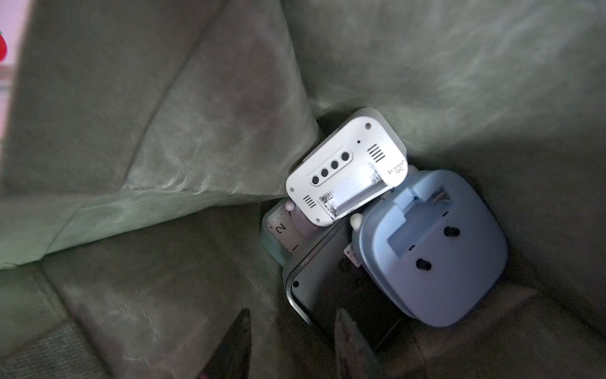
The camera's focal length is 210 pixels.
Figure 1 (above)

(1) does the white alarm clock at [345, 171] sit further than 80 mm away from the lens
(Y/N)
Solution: Y
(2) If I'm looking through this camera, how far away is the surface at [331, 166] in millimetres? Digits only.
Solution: 169
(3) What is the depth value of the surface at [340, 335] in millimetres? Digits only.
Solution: 83
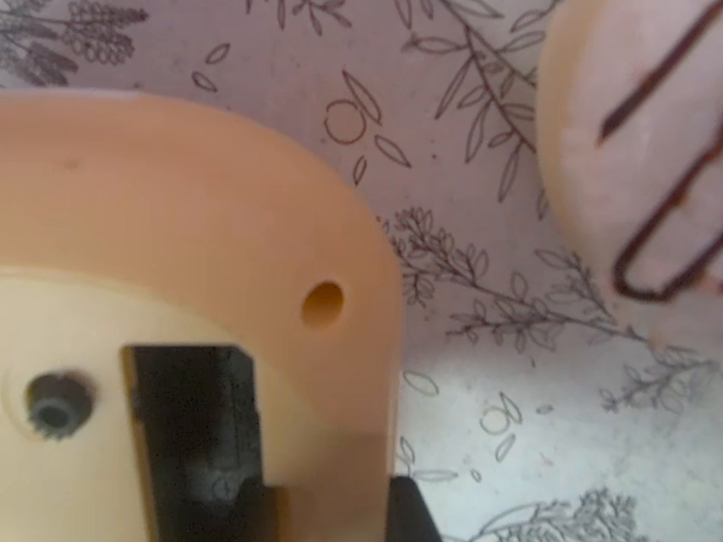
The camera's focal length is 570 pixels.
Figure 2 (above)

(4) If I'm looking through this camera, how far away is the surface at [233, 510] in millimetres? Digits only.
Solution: 89
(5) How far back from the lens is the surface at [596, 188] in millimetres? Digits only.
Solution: 71
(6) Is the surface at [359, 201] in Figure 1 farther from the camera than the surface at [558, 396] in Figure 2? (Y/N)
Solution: Y
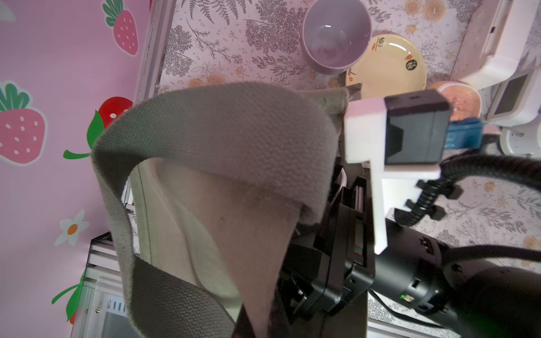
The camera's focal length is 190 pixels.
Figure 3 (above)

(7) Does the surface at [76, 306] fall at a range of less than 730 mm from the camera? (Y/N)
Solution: Y
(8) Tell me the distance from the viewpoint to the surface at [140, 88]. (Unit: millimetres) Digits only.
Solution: 390
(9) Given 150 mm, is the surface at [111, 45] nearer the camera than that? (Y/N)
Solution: N
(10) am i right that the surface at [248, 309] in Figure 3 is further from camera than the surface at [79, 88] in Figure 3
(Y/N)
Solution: N
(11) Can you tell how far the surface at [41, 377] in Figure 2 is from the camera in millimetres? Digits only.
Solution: 71
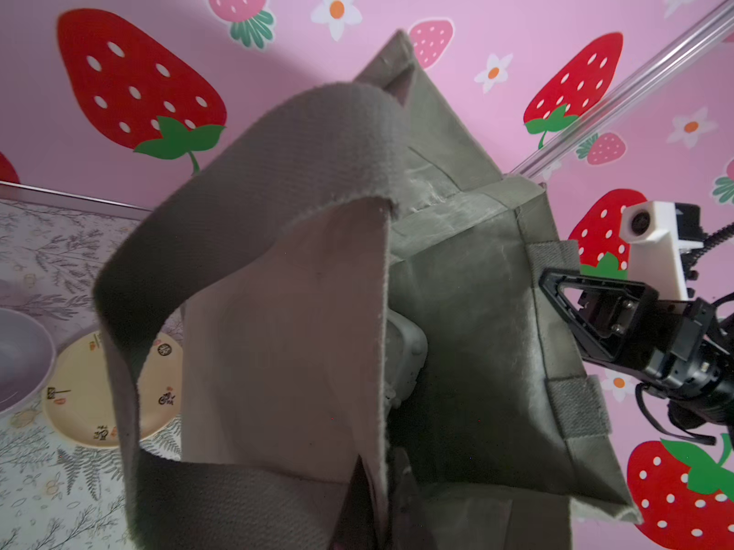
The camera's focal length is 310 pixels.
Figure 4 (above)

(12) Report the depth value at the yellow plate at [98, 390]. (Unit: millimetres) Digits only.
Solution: 415
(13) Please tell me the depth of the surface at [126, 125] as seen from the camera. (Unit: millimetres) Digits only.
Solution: 439
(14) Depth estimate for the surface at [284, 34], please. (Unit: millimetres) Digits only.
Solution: 392
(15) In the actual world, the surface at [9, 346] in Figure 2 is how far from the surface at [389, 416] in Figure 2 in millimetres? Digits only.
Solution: 49
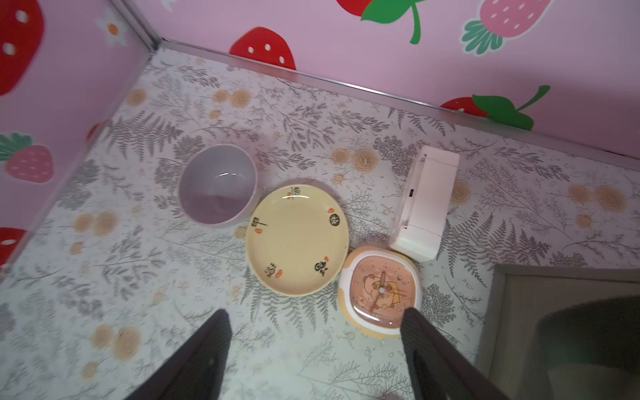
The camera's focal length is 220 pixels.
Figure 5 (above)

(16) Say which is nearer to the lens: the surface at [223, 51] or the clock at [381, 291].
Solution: clock at [381, 291]
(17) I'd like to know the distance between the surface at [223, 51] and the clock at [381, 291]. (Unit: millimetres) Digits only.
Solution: 533
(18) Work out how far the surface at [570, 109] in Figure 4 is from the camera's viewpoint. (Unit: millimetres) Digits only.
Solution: 608
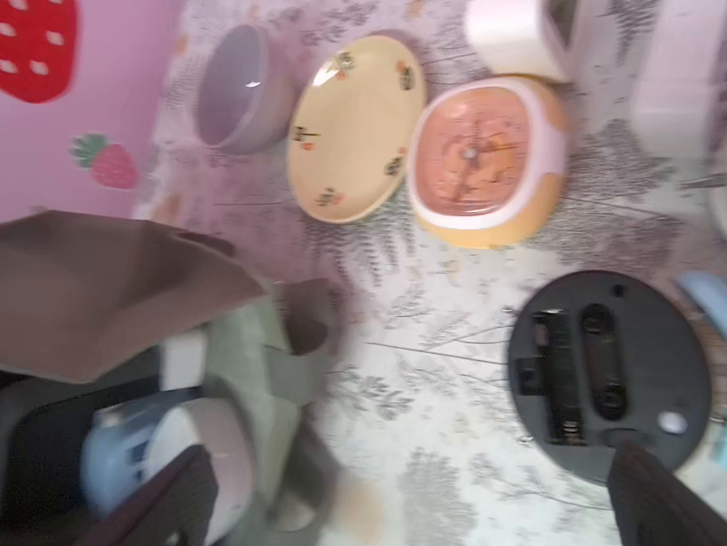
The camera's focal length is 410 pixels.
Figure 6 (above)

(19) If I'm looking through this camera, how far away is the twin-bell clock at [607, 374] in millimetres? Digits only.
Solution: 170
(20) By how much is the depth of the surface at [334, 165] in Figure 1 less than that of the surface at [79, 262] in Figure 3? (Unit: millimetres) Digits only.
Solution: 219
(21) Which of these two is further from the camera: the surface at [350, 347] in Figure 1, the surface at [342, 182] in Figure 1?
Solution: surface at [342, 182] in Figure 1
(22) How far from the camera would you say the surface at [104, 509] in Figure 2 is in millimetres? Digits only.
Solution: 82
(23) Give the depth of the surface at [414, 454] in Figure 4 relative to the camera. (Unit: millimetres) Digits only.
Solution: 285
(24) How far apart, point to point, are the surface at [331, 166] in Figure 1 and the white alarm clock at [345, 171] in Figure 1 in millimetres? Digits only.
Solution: 11
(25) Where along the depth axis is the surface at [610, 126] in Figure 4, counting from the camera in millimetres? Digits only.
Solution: 607
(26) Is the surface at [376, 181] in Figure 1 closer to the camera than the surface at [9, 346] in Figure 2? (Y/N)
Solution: N
